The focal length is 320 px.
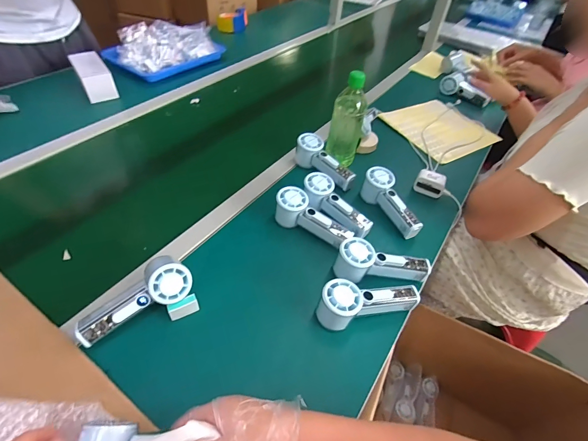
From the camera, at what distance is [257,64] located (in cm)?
116.0

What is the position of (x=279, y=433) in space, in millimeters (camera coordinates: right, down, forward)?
(-14, 206, 312)

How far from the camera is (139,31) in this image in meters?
0.977

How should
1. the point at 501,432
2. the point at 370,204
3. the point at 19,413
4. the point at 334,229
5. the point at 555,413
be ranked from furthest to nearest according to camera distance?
the point at 501,432 > the point at 555,413 > the point at 370,204 > the point at 334,229 > the point at 19,413

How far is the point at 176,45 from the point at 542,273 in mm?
1169

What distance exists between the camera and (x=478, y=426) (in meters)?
1.015

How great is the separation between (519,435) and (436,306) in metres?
0.460

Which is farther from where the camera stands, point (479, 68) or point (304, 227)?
point (479, 68)

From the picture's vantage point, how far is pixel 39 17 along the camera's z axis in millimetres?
902

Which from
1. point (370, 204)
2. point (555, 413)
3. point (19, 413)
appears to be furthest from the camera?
point (555, 413)

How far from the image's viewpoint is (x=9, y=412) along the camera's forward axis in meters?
0.357

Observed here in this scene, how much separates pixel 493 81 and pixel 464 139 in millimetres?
195

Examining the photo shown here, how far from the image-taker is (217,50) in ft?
3.548

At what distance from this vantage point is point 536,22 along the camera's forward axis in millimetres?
1667

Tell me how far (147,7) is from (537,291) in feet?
7.649

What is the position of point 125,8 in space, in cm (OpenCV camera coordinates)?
(-101.0, -127.0, 193.4)

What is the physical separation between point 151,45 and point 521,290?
1208 millimetres

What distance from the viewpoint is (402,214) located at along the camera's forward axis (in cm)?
60.4

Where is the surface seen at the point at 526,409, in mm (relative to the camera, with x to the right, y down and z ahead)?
(652, 530, 905)

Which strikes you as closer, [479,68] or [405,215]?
[405,215]

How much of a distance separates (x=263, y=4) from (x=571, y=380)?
2.325 meters

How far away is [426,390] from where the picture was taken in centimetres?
103.3

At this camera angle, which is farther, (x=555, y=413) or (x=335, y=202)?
(x=555, y=413)
